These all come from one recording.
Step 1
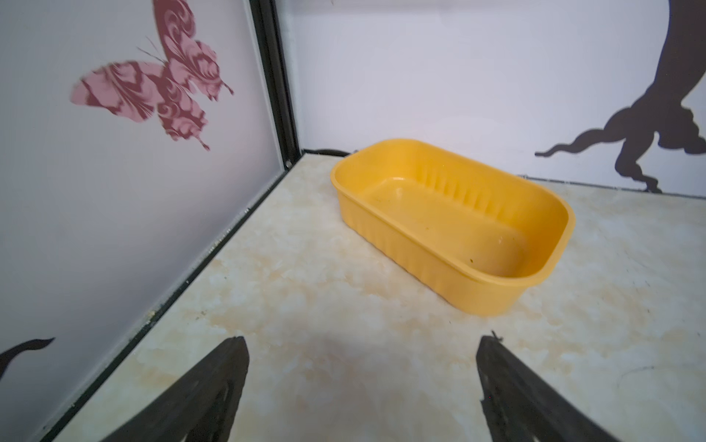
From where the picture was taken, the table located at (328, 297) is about 0.239 metres away.
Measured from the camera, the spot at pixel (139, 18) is 0.247 metres away.
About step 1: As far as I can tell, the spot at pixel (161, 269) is 0.284 metres from the camera.
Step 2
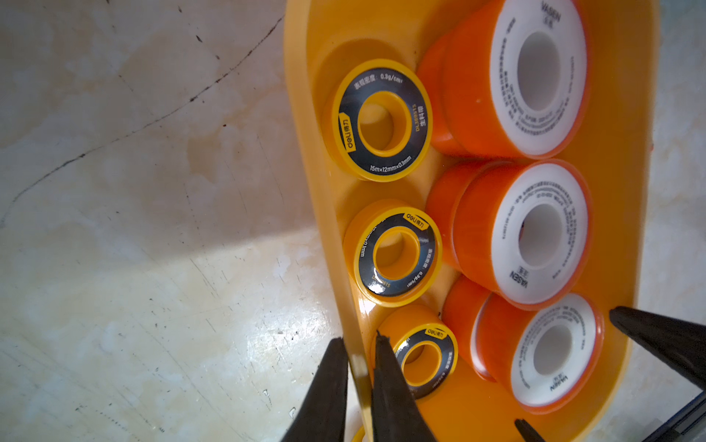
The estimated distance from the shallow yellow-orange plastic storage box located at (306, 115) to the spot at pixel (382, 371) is 0.073 metres.
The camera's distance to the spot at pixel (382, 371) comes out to 0.075 metres.
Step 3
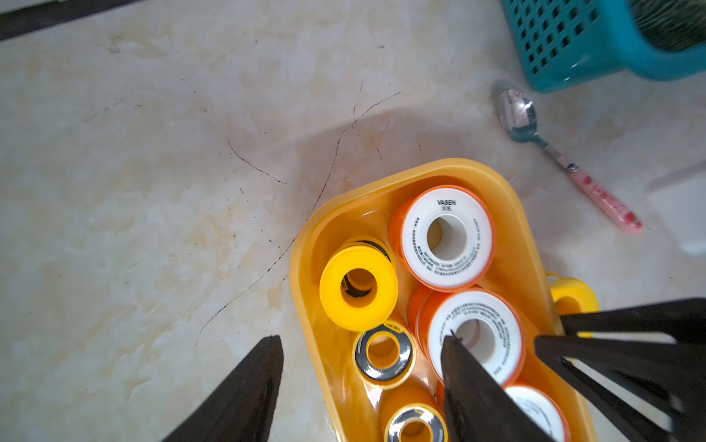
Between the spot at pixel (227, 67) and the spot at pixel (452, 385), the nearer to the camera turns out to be the spot at pixel (452, 385).
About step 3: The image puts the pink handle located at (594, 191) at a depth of 0.223 metres.
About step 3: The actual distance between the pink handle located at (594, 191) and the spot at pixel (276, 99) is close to 0.296 metres.
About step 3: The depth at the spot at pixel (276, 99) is 0.218 metres.
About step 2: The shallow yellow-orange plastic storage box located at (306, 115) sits 0.065 metres from the camera.
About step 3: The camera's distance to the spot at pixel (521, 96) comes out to 0.219 metres.
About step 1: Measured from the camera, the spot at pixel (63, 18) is 0.197 metres away.
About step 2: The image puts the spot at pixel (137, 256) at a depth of 0.112 metres.
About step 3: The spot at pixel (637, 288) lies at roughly 0.228 metres from the camera.
